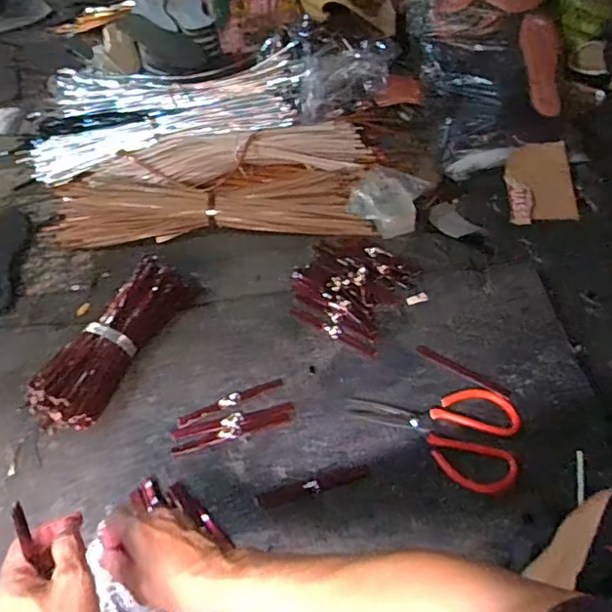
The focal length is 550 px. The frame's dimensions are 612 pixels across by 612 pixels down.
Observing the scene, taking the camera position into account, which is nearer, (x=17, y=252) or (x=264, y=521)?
(x=264, y=521)

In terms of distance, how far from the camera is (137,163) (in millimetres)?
1027

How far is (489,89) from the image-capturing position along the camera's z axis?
3.266 feet

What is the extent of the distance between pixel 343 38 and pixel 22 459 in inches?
35.05

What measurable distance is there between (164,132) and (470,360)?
2.359 feet

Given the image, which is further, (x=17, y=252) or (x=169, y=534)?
(x=17, y=252)

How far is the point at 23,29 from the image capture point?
1.421 m

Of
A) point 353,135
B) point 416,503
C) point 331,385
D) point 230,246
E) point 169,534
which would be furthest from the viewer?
point 353,135

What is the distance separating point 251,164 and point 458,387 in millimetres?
548

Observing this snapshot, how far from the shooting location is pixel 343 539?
2.301 feet

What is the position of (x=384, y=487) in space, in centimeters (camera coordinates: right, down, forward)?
(9.9, 21.8, 71.9)

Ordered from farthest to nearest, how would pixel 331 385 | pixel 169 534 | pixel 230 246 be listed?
pixel 230 246
pixel 331 385
pixel 169 534

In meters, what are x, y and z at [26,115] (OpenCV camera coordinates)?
(-0.607, -0.419, 1.206)

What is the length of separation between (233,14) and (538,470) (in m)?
1.135

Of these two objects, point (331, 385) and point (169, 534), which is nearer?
point (169, 534)

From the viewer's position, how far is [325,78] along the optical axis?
107.0 centimetres

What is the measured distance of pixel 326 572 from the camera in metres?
0.495

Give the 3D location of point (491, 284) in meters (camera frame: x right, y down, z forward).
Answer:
(0.288, -0.035, 0.844)

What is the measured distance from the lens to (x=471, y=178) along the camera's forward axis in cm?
102.6

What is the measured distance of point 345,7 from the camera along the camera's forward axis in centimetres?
105.2

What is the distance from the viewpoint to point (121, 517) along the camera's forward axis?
1.869 feet

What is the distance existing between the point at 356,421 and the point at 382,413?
3.5 cm

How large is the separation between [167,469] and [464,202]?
687 millimetres
